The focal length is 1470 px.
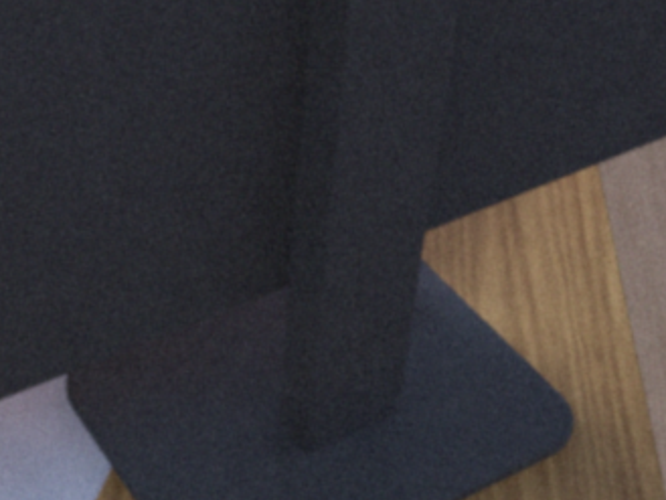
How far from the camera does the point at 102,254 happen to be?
59.6 cm

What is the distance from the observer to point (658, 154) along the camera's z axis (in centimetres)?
241.2

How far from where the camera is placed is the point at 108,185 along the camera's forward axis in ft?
1.884

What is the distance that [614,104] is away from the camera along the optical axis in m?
0.743

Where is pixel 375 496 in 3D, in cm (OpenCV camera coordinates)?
(2.0, 11.7, 70.8)

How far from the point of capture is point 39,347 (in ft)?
1.992

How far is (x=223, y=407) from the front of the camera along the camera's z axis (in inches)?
29.19

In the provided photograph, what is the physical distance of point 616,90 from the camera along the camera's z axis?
2.416ft

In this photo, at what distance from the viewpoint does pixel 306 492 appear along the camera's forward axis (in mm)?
706

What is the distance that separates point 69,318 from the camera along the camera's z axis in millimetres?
607
